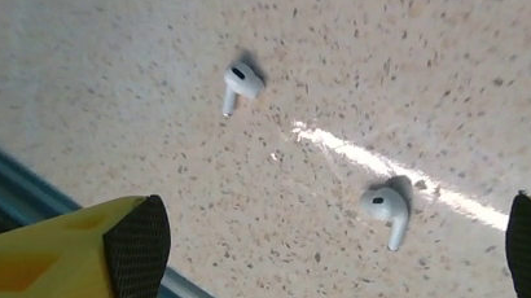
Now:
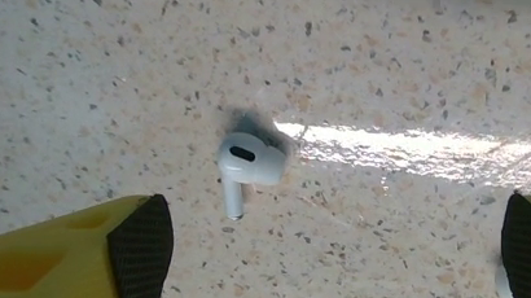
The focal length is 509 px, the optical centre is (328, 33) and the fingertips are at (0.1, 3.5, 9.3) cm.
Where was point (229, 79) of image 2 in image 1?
[246, 31]
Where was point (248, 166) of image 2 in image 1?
[239, 82]
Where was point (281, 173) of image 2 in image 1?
[258, 94]
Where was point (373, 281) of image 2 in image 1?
[295, 182]
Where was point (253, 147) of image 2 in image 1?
[246, 72]
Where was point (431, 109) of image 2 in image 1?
[350, 79]
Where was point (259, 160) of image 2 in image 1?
[247, 80]
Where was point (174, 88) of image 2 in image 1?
[215, 28]
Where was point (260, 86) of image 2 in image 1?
[262, 40]
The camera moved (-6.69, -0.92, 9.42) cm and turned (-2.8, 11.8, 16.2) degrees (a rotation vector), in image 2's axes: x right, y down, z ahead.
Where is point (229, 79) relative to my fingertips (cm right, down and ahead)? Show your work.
In image 1: (246, 31)
Lens distortion: small
With the camera's turn undone = (246, 31) rotated by (2.8, -11.8, -16.2) degrees = (134, 45)
Disparity in x = 134 - 229 = -95 px
Pixels from centre = 134 - 328 = -194 px
Depth = (focal length * move right - pixels from centre * move ahead) / disparity = (509 * (-6.69) - (-194) * 9.42) / (-95) = (-3405.21 - (-1827.48)) / (-95) = -1577.73 / (-95) = 16.6 cm
Right of the camera = (x - centre x) * depth / focal length = (229 - 328) * 16.6 / 509 = -3.2 cm
Down from the camera = (y - centre y) * depth / focal length = (79 - 33) * 16.6 / 509 = 1.5 cm
From the fingertips = (right, down, depth) - fingertips = (-3.2, 1.5, 16.6) - (0.1, 3.5, 9.3) = (-3.3, -2.0, 7.3) cm
Between the fingers? no
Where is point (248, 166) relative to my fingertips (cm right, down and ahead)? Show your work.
In image 1: (239, 82)
Lens distortion: small
With the camera's turn undone = (239, 82) rotated by (2.8, -11.8, -16.2) degrees = (143, 99)
Disparity in x = 143 - 248 = -105 px
Pixels from centre = 143 - 328 = -185 px
Depth = (focal length * move right - pixels from centre * move ahead) / disparity = (509 * (-6.69) - (-185) * 9.42) / (-105) = (-3405.21 - (-1742.7)) / (-105) = -1662.51 / (-105) = 15.8 cm
Right of the camera = (x - centre x) * depth / focal length = (248 - 328) * 15.8 / 509 = -2.5 cm
Down from the camera = (y - centre y) * depth / focal length = (166 - 33) * 15.8 / 509 = 4.1 cm
From the fingertips = (right, down, depth) - fingertips = (-2.5, 4.1, 15.8) - (0.1, 3.5, 9.3) = (-2.6, 0.6, 6.5) cm
Between the fingers? no
